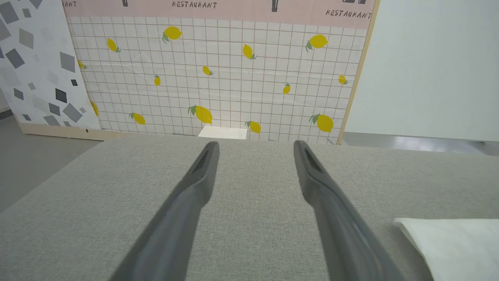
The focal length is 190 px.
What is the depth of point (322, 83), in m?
0.845
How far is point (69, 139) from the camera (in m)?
1.096
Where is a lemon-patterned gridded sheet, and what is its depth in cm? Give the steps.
Pixel: (182, 74)
Edges: (81, 70), (351, 86)
Span in the image = √((351 − 81)² + (86 − 70)²) = 270 px
Physical span ≈ 125.3 cm
Distance = focal length × physical span / span in the image = 190 × 125.3 / 270 = 88.2 cm
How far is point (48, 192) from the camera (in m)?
0.285
